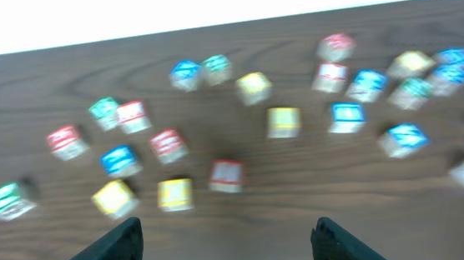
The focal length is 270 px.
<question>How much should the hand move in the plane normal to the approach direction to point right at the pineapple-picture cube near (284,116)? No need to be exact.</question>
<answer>8 cm right, 6 cm down.</answer>
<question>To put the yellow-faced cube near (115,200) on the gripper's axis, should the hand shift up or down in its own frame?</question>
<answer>Down.</answer>
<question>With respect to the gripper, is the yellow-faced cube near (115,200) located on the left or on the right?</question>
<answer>Left.</answer>
